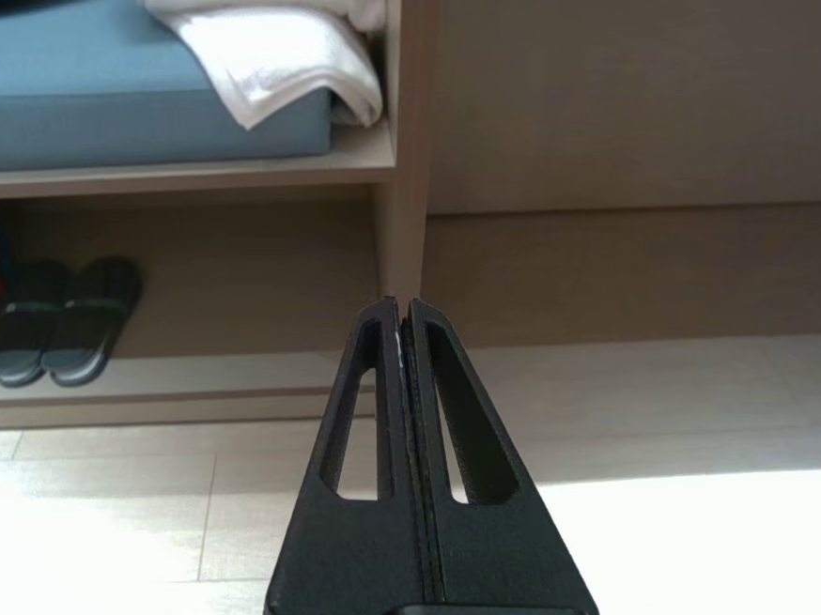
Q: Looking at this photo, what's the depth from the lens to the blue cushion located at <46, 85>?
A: Maybe 0.624 meters.
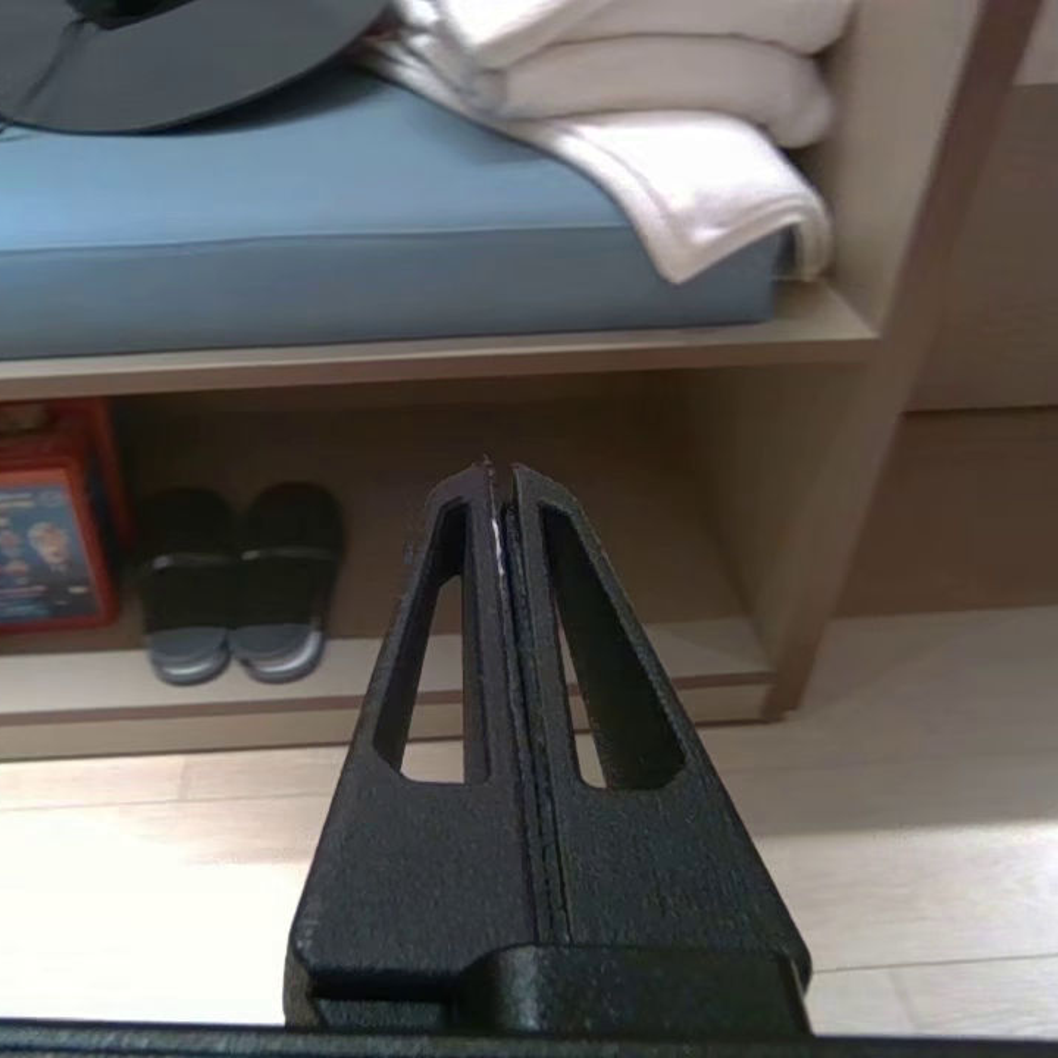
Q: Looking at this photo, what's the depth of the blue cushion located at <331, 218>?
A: Maybe 0.664 meters.
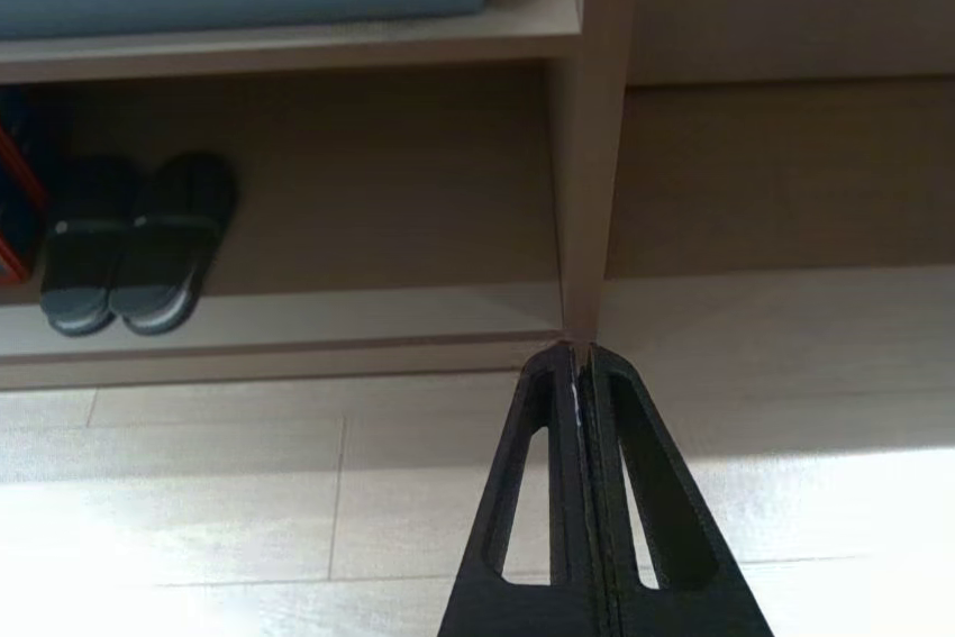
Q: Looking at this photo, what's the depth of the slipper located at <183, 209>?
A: Maybe 0.890 meters.
